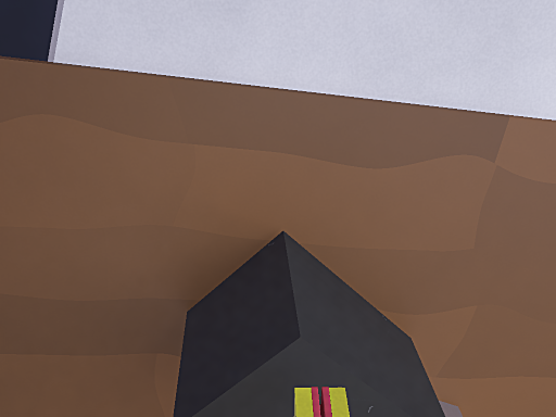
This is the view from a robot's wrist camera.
you need to point at the point at 74,8 - up or down in your camera picture?
Answer:
up
At what distance from the camera does the block appear? Report lengths in cm. Digits only.
Answer:
10.8
Is the fingertip distance to the point at 220,219 shorter than 3 cm? True or false?
Answer:
False.
Checking alignment with the point at 249,378: does the arm go left or right?
Answer:
left
how far sideways is the block from the tool tip
Report lengths in cm. Digits only. Use signs: + is left.
Answer:
0.5
